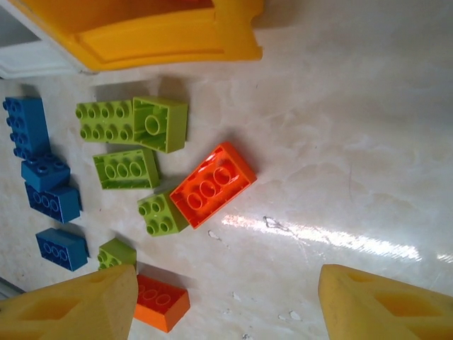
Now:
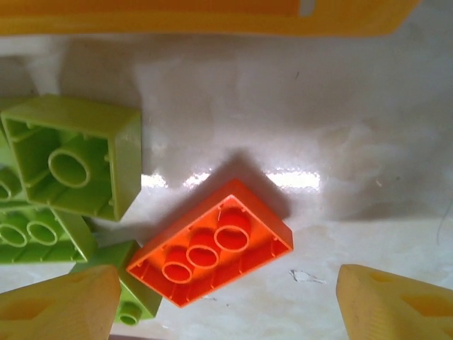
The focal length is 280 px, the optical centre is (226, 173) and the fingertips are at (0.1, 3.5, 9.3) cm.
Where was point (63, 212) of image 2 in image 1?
[145, 149]
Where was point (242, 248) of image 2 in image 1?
[227, 183]
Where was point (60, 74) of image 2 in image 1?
[159, 87]
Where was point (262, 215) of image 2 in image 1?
[236, 160]
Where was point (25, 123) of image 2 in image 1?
[140, 101]
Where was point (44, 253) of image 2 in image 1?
[133, 183]
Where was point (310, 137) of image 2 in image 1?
[265, 121]
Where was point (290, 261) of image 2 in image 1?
[262, 208]
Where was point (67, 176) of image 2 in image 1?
[151, 129]
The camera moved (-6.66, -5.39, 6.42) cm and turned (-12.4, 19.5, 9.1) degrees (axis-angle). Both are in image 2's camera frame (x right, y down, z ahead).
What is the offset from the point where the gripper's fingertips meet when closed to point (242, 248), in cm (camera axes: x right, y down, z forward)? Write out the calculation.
Same point in image 1: (227, 183)
Lens distortion: small
Corrected for the turn = (227, 183) rotated by (12.4, -19.5, -9.1) degrees = (124, 128)
Shift in y = 128 - 248 = -120 px
Pixels from centre = 128 - 173 = -45 px
Depth = (focal length * move down - pixels from centre * move ahead) / shift = (280 * (-5.39) - (-45) * 6.42) / (-120) = (-1509.2 - (-288.9)) / (-120) = -1220.3 / (-120) = 10.2 cm
Right of the camera = (x - centre x) * depth / focal length = (242 - 226) * 10.2 / 280 = 0.6 cm
Down from the camera = (y - centre y) * depth / focal length = (248 - 173) * 10.2 / 280 = 2.7 cm
Offset = (right, down, depth) - fingertips = (0.6, 2.7, 10.2) - (0.1, 3.5, 9.3) = (0.5, -0.8, 0.9) cm
Would closing now pinch that exact spot? maybe
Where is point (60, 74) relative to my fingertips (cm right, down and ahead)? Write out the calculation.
Same point in image 1: (159, 87)
Lens distortion: small
Corrected for the turn = (159, 87) rotated by (12.4, -19.5, -9.1) degrees = (7, 16)
Shift in y = 16 - 74 = -58 px
Pixels from centre = 16 - 173 = -157 px
Depth = (focal length * move down - pixels from centre * move ahead) / shift = (280 * (-5.39) - (-157) * 6.42) / (-58) = (-1509.2 - (-1007.94)) / (-58) = -501.26 / (-58) = 8.6 cm
Right of the camera = (x - centre x) * depth / focal length = (60 - 226) * 8.6 / 280 = -5.1 cm
Down from the camera = (y - centre y) * depth / focal length = (74 - 173) * 8.6 / 280 = -3.0 cm
Offset = (right, down, depth) - fingertips = (-5.1, -3.0, 8.6) - (0.1, 3.5, 9.3) = (-5.2, -6.5, -0.7) cm
Would closing now pinch that exact spot? no
